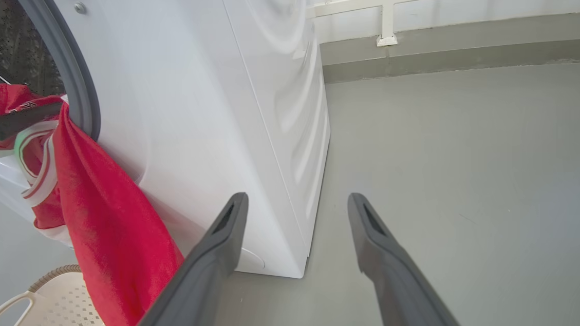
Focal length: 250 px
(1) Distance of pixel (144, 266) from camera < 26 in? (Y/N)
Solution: Y
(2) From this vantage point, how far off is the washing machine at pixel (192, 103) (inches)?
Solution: 8 in
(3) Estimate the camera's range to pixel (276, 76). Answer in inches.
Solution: 11 in
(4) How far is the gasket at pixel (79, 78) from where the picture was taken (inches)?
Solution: 9 in
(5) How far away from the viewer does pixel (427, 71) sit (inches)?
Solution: 32 in
